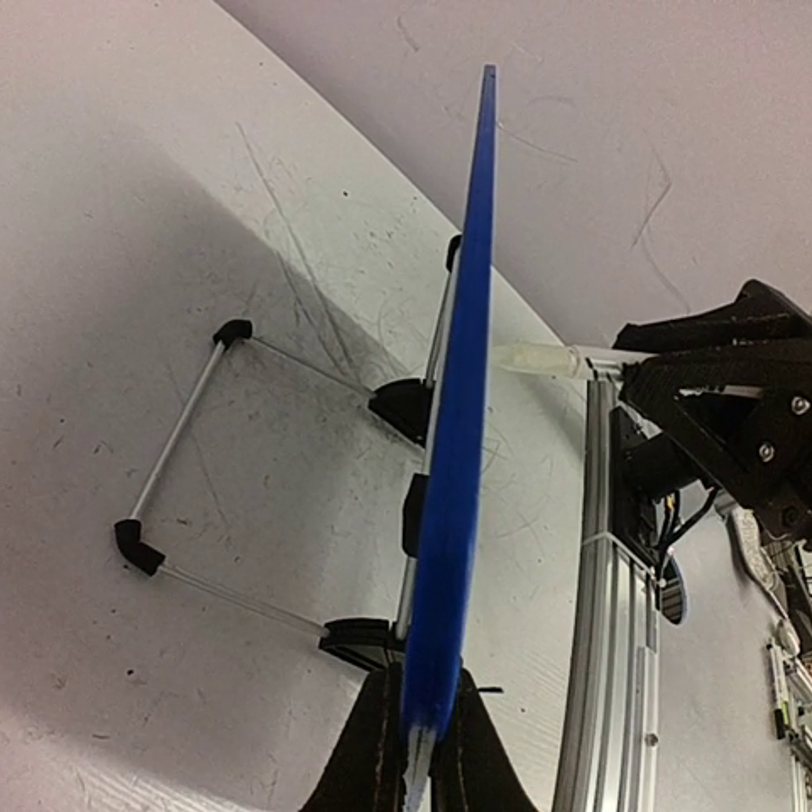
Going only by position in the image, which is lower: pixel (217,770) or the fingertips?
pixel (217,770)
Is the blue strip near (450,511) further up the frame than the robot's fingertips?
yes
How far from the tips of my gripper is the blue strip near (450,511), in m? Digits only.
0.046
